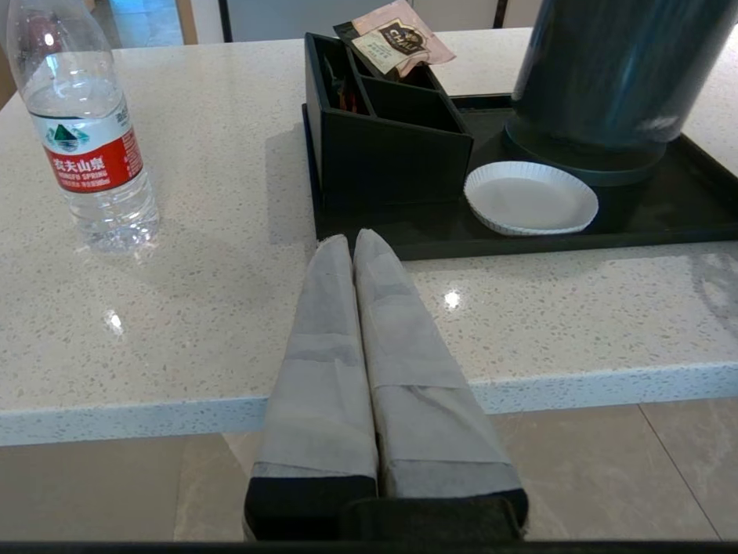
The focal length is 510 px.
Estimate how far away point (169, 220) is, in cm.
43.9
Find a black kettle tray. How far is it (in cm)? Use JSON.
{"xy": [692, 205], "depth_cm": 42.5}
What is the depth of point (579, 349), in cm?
32.8
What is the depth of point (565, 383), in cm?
31.9
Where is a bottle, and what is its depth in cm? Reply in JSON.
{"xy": [58, 45], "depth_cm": 30.3}
